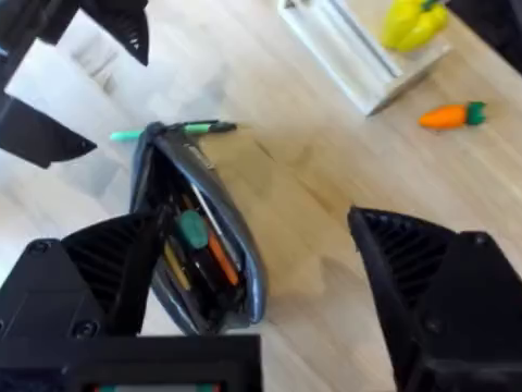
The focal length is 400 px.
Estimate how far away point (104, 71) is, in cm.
50.1
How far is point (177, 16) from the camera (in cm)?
52.4
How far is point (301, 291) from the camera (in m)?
0.44
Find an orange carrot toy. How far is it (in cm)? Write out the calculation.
Location: (452, 115)
Opposite edges: (418, 120), (482, 112)
Apparent size = sqrt((482 - 418)^2 + (120 - 112)^2) = 64 px
Actual size: about 7.8 cm
Depth = focal length * actual size / apparent size = 400 * 7.8 / 64 = 48.8 cm
